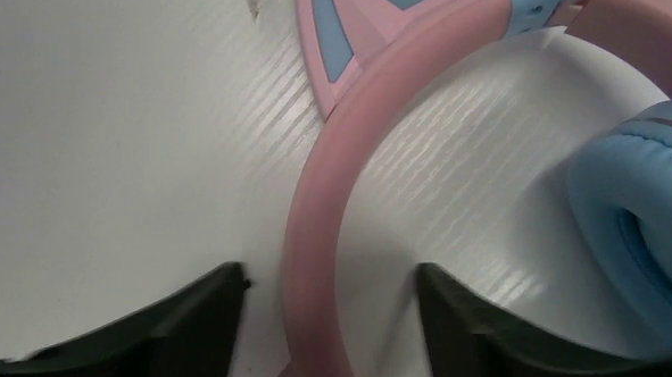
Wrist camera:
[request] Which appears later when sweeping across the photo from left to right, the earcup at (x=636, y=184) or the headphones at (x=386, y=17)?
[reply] The earcup
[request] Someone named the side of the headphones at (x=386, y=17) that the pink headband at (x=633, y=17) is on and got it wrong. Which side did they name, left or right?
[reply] Left
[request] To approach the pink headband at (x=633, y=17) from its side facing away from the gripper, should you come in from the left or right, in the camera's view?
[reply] Right
